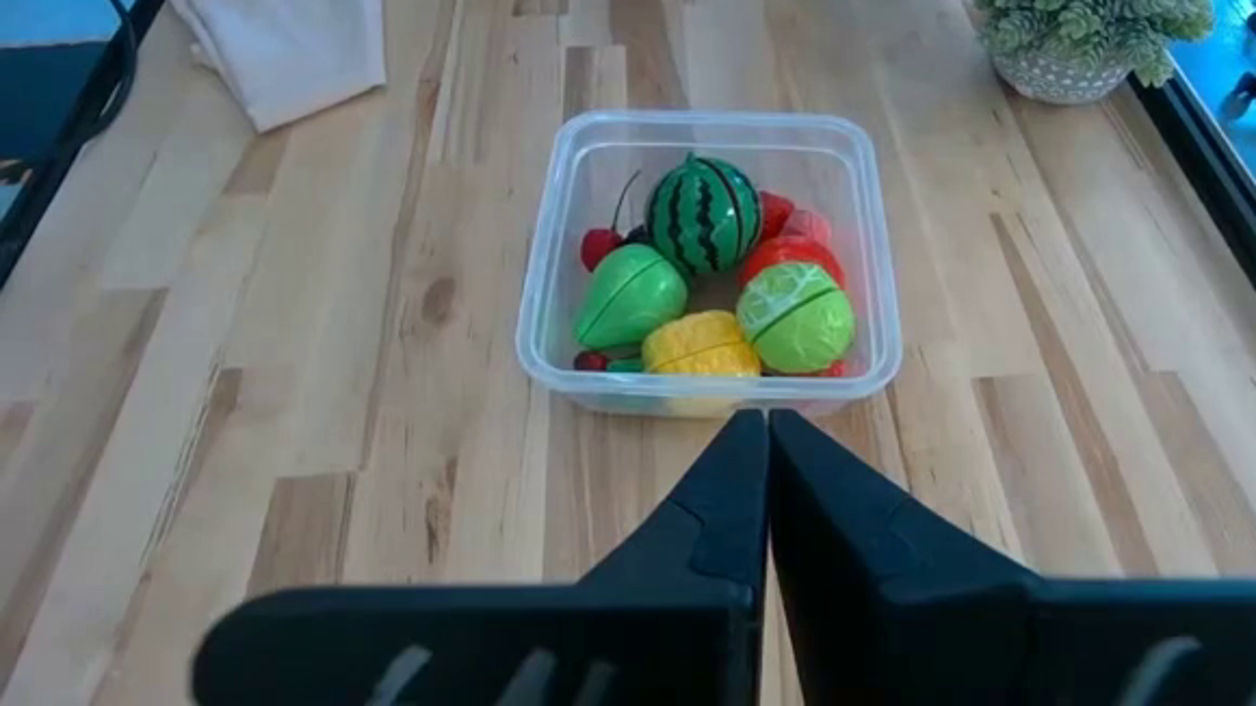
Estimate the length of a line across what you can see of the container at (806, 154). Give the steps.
Physical size ≈ 17.6 cm
Edge pixels: (529, 264), (891, 264)
Size in pixels = 891 − 529 = 362 px
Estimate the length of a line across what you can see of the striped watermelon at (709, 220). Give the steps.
Physical size ≈ 6.3 cm
Edge pixels: (665, 176), (747, 257)
Size in pixels = √((747 − 665)² + (257 − 176)²) = 115 px
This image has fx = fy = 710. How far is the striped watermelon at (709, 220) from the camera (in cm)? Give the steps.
Distance = focal length × physical size ÷ size in pixels = 710 × 6.3 ÷ 115 = 38.9 cm
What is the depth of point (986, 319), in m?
0.392
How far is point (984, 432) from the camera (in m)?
0.356
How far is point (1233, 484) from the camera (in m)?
0.341
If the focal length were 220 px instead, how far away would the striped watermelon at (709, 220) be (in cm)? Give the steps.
Distance = focal length × physical size ÷ size in pixels = 220 × 6.3 ÷ 115 = 12.1 cm
